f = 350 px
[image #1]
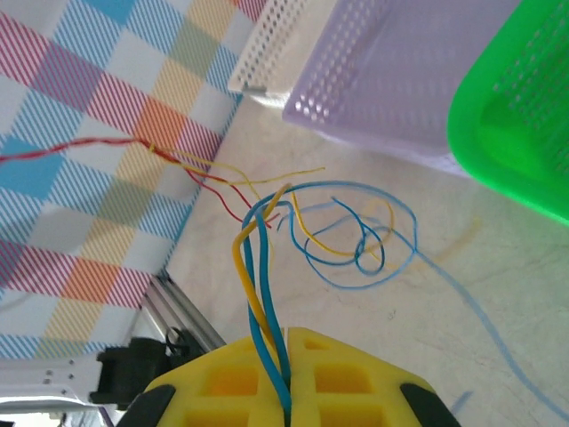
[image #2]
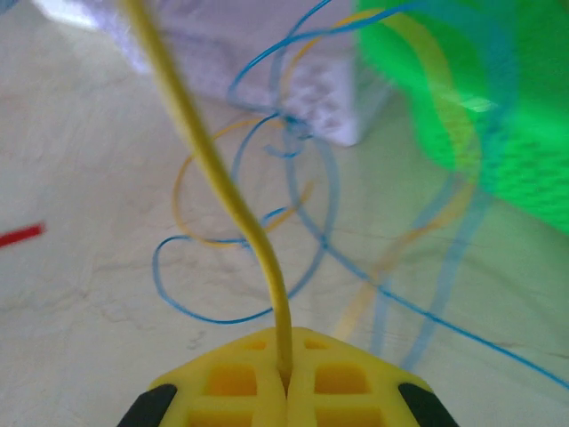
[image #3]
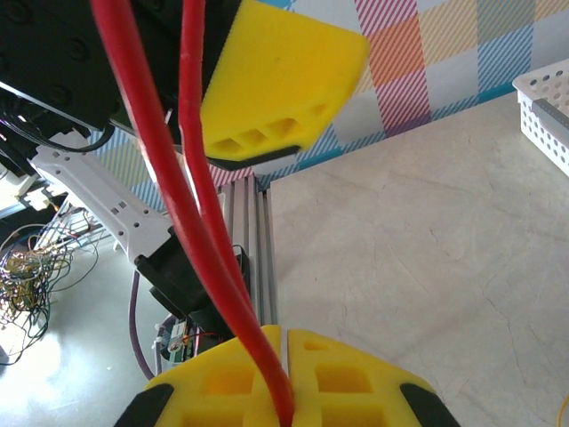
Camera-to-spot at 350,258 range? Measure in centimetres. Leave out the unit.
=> 45.8
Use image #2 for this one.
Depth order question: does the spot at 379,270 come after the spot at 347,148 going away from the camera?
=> No.
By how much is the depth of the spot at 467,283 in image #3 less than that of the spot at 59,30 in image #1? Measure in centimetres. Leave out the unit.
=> 21.1
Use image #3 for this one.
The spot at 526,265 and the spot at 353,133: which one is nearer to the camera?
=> spot at 526,265
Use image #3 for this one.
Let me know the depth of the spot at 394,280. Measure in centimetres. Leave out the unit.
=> 40.9
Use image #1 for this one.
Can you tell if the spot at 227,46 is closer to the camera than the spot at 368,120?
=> No.
